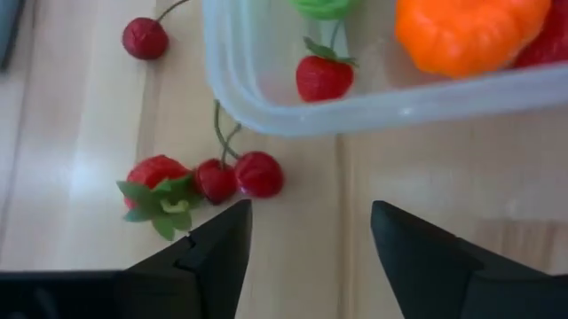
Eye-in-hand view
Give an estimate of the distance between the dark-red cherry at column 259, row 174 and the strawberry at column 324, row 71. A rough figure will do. around 0.05m
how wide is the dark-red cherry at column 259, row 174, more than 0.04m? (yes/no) no
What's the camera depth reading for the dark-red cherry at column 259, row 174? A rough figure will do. around 0.13m
